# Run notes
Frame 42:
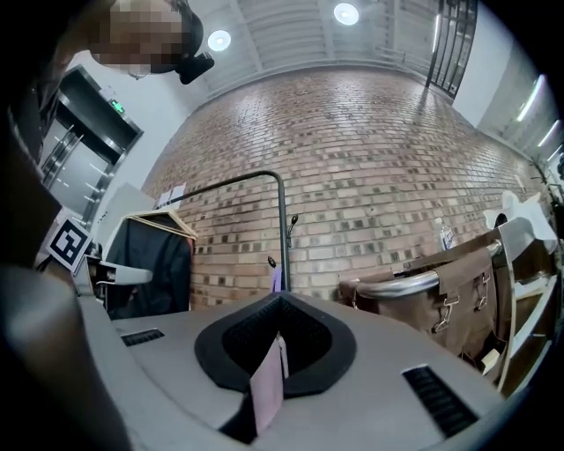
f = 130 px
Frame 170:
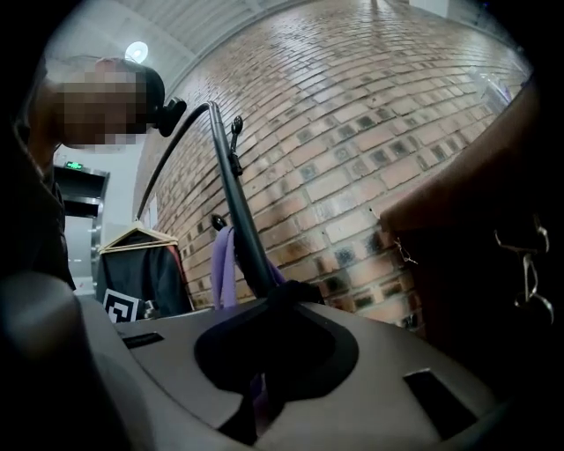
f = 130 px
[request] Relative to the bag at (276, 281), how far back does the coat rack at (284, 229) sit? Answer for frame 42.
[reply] 73 millimeters.
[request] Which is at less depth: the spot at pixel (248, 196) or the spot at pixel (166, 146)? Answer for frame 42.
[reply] The spot at pixel (248, 196).
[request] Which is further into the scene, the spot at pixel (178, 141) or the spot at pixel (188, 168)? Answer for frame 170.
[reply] The spot at pixel (188, 168).
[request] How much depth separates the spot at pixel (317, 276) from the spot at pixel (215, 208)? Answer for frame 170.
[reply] 179 millimeters.
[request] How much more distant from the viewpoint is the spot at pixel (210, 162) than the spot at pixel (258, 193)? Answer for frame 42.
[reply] 305 millimeters.
